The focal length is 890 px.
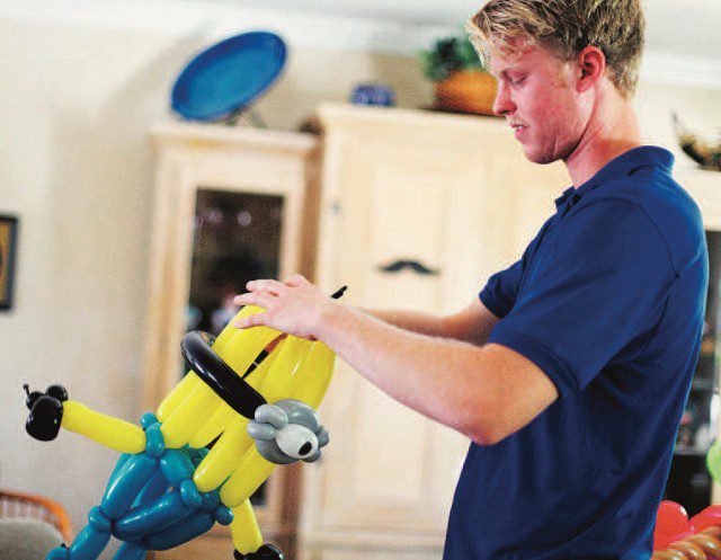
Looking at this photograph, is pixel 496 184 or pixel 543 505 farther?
pixel 496 184

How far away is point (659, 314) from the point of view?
0.92 m

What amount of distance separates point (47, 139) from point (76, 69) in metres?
0.30

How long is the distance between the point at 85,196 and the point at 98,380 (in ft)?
2.42

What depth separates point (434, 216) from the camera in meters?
3.17

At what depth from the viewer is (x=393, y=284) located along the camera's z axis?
10.3 feet

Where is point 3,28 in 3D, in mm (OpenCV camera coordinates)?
(-1405, -990, 3512)

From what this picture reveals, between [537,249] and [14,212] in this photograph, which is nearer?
[537,249]

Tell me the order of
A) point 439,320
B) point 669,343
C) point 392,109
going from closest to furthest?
point 669,343, point 439,320, point 392,109

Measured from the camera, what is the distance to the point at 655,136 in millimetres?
3988

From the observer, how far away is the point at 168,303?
3.20m

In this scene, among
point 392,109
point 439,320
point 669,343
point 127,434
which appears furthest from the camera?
point 392,109

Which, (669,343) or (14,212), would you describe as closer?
(669,343)

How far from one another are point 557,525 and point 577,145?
0.44 m

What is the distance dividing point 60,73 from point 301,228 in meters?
1.18

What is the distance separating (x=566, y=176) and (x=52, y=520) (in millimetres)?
2276

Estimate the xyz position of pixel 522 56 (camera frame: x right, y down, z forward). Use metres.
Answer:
(0.19, -0.26, 1.02)

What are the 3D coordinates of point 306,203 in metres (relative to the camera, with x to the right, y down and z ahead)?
(-0.20, -0.29, 3.37)

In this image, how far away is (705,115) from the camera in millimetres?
4031

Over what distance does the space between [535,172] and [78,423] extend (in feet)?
7.88

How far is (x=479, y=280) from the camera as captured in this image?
10.4ft

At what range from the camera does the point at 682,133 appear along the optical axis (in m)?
3.63

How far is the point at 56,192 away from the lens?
356 cm
